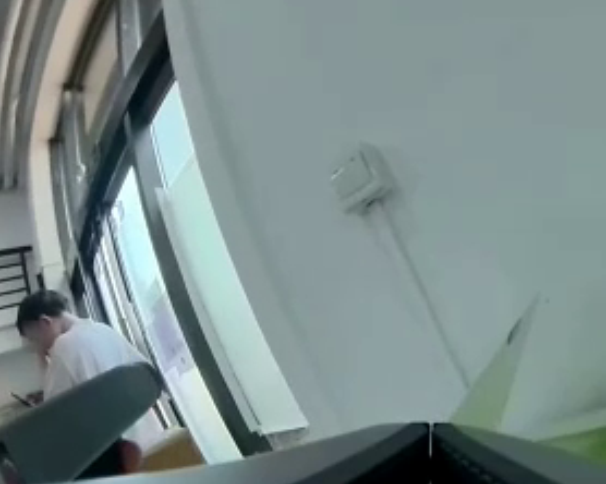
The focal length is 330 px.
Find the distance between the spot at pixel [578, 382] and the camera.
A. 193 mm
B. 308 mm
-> B
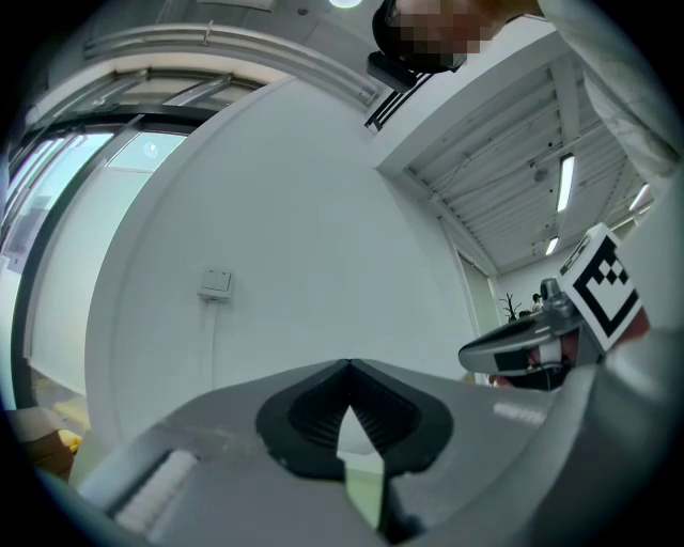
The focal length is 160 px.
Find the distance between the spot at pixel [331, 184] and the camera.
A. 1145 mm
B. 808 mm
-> B
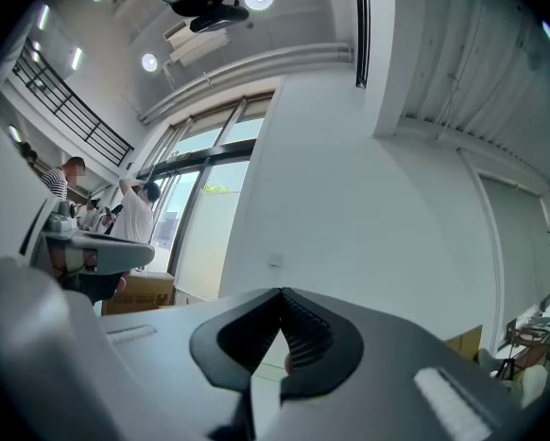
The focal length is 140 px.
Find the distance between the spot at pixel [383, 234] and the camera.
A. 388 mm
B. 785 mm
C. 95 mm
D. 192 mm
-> B
